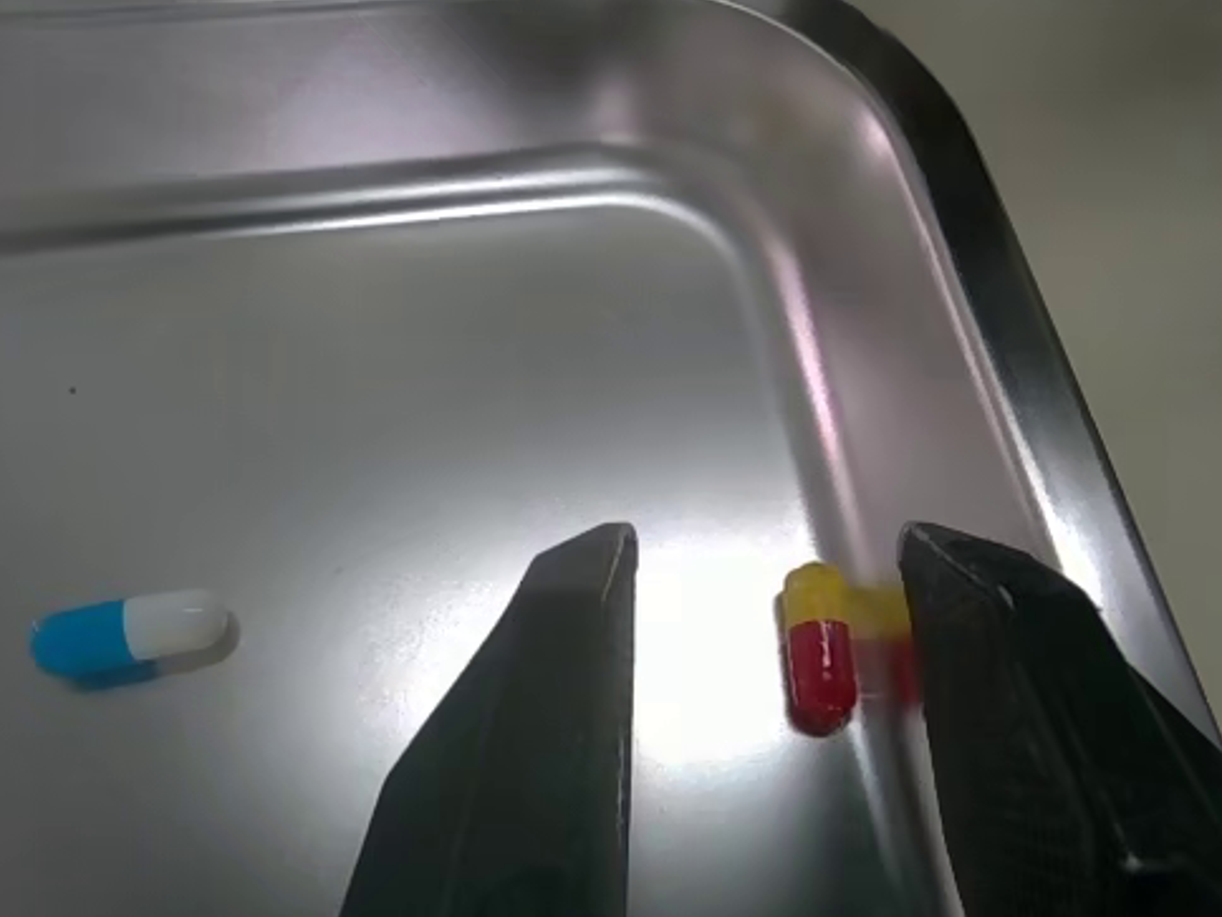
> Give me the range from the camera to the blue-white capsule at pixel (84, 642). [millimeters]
106 mm
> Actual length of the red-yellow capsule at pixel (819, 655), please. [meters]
0.020 m
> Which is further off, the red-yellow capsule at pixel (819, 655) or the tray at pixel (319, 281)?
The tray
